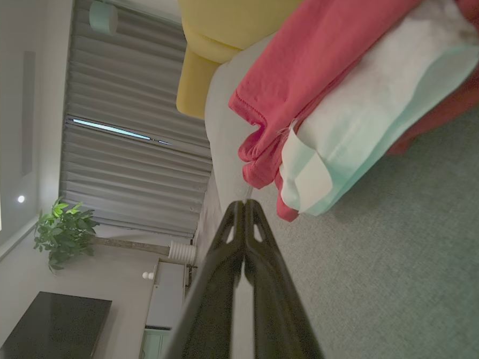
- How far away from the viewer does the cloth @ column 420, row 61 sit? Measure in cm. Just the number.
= 9.8
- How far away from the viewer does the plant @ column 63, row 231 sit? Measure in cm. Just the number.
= 301.9
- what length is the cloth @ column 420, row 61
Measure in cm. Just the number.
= 12.5
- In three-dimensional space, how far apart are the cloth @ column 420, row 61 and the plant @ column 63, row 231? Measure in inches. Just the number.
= 144.1
